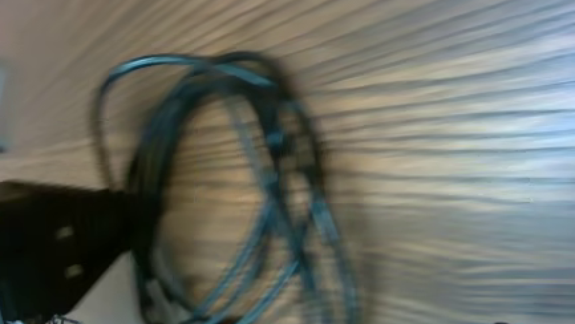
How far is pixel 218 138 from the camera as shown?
23.7 cm

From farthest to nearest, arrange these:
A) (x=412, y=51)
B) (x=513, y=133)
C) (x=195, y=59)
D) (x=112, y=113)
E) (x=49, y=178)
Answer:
(x=49, y=178), (x=112, y=113), (x=195, y=59), (x=412, y=51), (x=513, y=133)

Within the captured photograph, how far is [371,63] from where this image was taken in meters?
0.178

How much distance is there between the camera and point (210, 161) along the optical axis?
0.241 meters

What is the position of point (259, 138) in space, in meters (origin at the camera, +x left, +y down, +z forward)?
(0.014, -0.011, 0.216)

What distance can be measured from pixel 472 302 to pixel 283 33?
0.141m

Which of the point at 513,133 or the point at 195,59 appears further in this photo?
the point at 195,59

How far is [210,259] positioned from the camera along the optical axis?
0.243m

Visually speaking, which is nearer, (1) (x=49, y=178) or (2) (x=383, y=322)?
(2) (x=383, y=322)

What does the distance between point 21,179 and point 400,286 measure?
40.8 centimetres

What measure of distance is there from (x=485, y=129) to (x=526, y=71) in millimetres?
22

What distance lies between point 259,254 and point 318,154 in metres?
0.062

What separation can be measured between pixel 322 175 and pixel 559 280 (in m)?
0.097

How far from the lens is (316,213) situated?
196mm

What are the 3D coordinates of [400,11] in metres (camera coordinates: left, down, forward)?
(-0.043, -0.058, 0.170)

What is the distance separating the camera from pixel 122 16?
29.8 cm

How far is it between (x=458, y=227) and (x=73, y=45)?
324mm

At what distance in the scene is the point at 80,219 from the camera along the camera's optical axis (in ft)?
0.712

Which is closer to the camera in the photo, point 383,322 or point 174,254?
point 383,322

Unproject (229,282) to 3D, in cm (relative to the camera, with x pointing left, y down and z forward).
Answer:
(3.2, 6.6, 23.3)

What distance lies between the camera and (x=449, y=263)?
15.8cm

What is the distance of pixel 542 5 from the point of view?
14.0 centimetres

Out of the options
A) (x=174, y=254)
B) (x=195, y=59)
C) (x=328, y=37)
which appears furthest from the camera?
(x=174, y=254)
